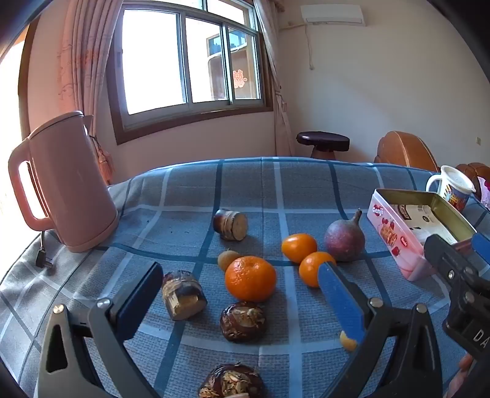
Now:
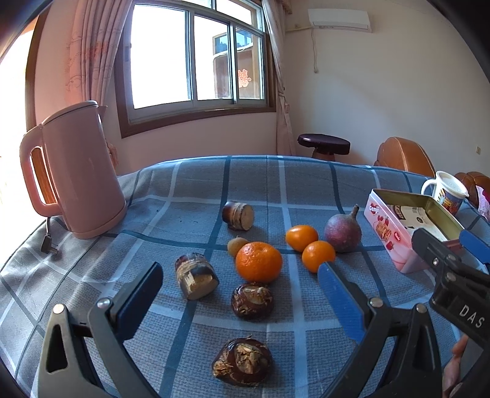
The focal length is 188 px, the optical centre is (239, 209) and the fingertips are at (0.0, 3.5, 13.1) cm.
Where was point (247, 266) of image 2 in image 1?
[236, 285]
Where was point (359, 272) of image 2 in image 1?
[364, 283]
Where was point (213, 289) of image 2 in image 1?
[202, 309]
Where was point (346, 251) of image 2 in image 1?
[348, 260]
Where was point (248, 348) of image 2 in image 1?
[235, 377]
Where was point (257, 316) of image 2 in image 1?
[249, 338]
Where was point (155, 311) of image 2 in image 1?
[143, 331]
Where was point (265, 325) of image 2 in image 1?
[257, 348]
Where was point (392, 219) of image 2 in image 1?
[398, 222]
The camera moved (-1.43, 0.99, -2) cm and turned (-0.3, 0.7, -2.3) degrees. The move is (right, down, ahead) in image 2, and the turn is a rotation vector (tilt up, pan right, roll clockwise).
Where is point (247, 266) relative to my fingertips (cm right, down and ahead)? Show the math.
Same point in image 1: (236, 285)
Lens distortion: too large to triangulate
Estimated depth: about 17.2 cm
Right of the camera: about 0.7 cm
Down from the camera: about 5.4 cm
From the fingertips = (right, down, depth) - fingertips = (0.7, 5.4, 17.2) - (0.0, 3.5, 13.1) = (0.7, 1.9, 4.1) cm
Would closing now pinch that exact spot? no
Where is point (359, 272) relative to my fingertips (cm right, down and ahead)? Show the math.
Same point in image 1: (364, 283)
Lens distortion: too large to triangulate
Estimated depth: about 18.3 cm
Right of the camera: about 14.5 cm
Down from the camera: about 7.5 cm
From the fingertips = (right, down, depth) - fingertips = (14.5, 7.5, 18.3) - (0.0, 3.5, 13.1) = (14.5, 4.0, 5.2) cm
Would closing now pinch that exact spot? no
